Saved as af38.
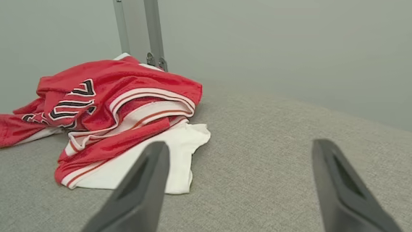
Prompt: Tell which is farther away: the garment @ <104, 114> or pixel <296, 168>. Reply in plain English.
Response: The more distant is the garment @ <104, 114>.

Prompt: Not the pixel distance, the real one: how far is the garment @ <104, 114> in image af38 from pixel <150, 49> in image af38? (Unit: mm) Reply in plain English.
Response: Approximately 710 mm.

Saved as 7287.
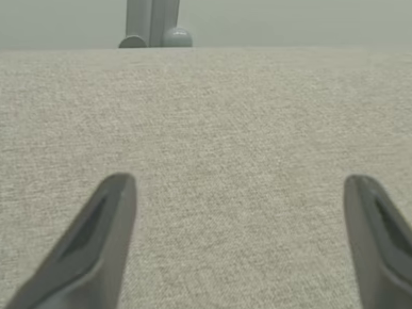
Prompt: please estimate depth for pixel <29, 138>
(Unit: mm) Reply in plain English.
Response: About 222 mm.

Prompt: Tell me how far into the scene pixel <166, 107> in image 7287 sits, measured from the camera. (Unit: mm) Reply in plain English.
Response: The camera is 257 mm from pixel <166, 107> in image 7287.

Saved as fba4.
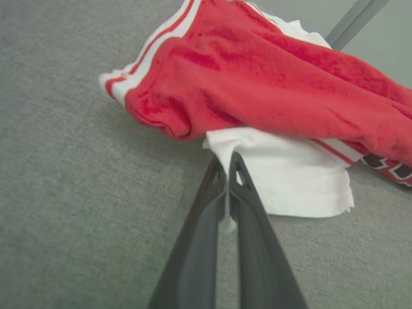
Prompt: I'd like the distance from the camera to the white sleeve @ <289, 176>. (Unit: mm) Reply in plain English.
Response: Around 136 mm.

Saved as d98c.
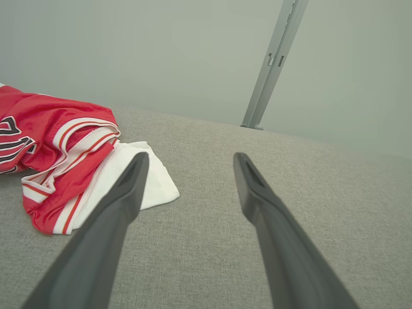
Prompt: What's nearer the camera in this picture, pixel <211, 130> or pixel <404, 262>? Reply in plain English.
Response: Pixel <404, 262> is in front.

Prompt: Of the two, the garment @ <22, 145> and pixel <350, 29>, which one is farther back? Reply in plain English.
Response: That's pixel <350, 29>.

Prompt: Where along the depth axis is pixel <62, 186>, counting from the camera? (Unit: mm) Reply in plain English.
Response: Estimated at 207 mm.

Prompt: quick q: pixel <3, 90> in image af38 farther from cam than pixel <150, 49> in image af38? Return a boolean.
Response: false

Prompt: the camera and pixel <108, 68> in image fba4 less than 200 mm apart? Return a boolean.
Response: true

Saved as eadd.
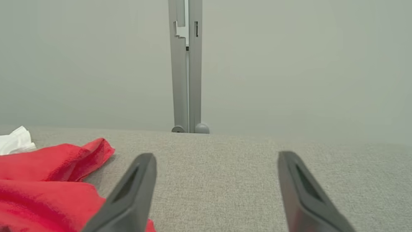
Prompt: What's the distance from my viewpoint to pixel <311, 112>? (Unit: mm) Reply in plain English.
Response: The depth is 663 mm.

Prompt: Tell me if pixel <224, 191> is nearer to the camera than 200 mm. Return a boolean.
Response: false

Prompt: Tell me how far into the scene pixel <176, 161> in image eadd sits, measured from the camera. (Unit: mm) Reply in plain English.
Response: Roughly 395 mm from the viewpoint.

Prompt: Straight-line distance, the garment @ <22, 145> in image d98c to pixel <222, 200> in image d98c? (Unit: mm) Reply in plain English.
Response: My estimate is 237 mm.

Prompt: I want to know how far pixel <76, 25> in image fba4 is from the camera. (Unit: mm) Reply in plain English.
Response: It's about 138 mm away.

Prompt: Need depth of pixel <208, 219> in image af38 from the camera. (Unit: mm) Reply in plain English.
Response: Around 300 mm.

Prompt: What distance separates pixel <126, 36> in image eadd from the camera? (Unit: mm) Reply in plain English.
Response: The depth is 645 mm.

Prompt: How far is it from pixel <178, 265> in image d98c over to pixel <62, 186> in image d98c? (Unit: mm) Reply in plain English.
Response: My estimate is 144 mm.

